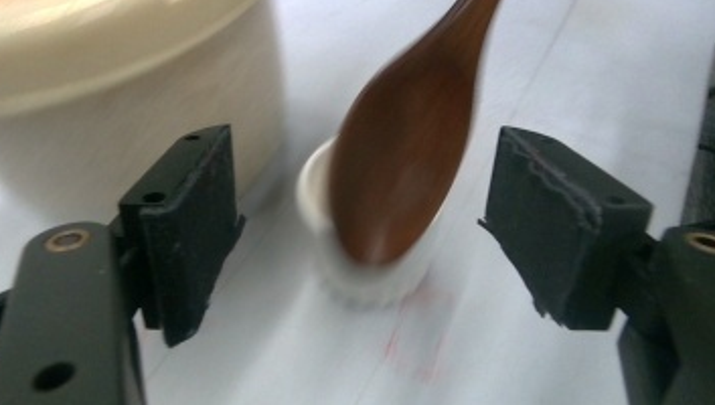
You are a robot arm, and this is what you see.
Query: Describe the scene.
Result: A brown wooden spoon is between two dark gripper fingers, in front of a small white round object. A large cream-coloured container is at the upper left. Everything is above or on a pale surface, and the picture is a little blurry.
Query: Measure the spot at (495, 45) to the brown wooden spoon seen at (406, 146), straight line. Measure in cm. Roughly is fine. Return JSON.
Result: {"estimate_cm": 25}
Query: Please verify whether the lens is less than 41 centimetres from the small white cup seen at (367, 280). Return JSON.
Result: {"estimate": true}
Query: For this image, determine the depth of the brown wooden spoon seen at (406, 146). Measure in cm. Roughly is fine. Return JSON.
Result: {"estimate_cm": 16}
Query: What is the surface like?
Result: It is a flat, whitish surface with some faint reddish marks.
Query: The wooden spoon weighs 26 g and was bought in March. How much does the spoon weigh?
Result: The wooden spoon weighs 26 g.
